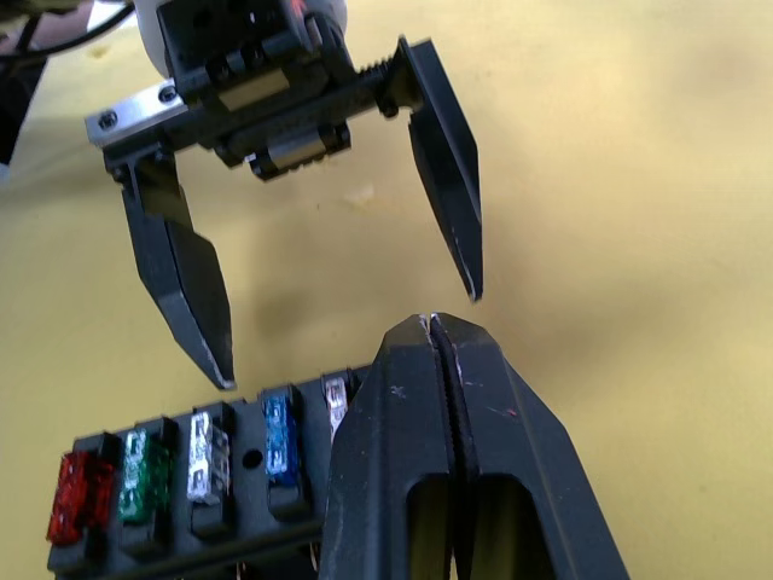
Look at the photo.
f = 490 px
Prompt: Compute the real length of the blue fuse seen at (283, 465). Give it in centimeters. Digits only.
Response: 1.9

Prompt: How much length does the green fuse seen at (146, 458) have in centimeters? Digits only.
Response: 1.9

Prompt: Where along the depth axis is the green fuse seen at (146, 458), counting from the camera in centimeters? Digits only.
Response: 10.7

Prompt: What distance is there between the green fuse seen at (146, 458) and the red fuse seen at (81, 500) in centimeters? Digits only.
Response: 1.6

